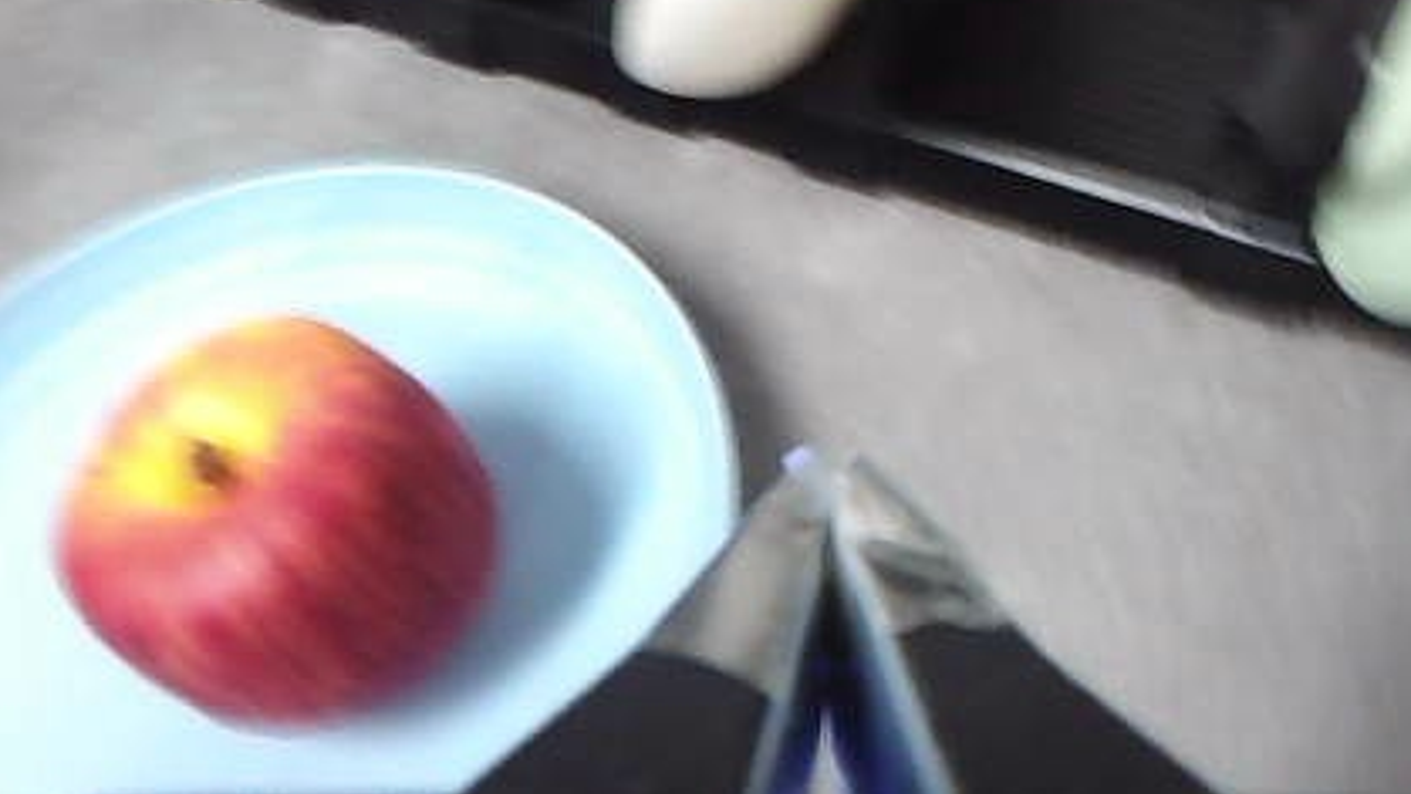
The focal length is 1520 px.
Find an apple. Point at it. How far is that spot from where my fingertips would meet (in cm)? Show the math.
Where the fingertips would meet: pixel (828, 509), depth ≈ 13.4 cm
Apple: pixel (281, 515), depth ≈ 25.2 cm
Forward = object depth − fingertip depth = 25.2 − 13.4 = 11.8 cm
Right of the fingertips ≈ -9.0 cm
Down from the fingertips ≈ 2.4 cm
Distance = √(forward² + right² + down²) = √(11.8² + (-9.0)² + 2.4²) = 15.0 cm
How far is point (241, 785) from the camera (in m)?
0.297
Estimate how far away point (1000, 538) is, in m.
0.310
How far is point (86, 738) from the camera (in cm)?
30.6
